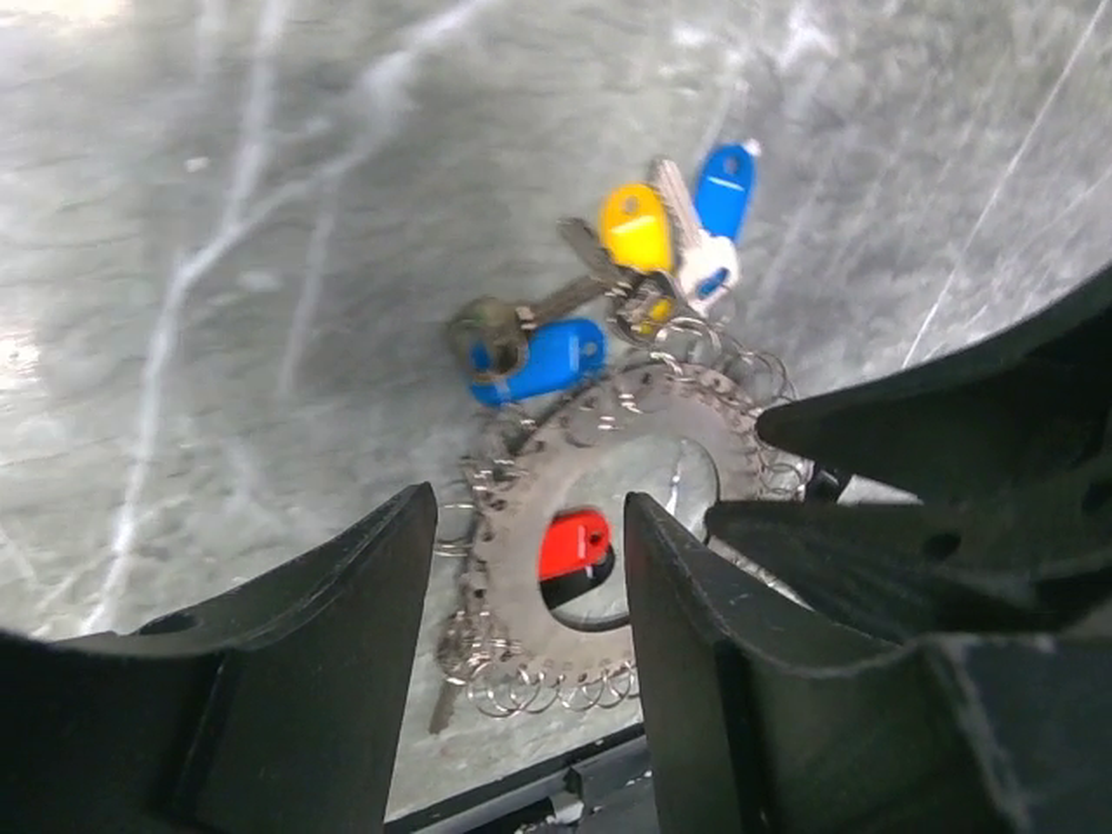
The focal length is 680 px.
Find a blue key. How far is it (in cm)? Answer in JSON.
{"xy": [548, 357], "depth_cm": 21.2}
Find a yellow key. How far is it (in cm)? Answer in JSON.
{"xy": [635, 226], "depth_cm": 21.1}
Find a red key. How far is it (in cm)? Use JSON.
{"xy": [574, 548], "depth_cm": 24.9}
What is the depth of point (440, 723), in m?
0.258
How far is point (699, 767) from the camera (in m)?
0.073
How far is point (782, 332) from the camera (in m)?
0.263
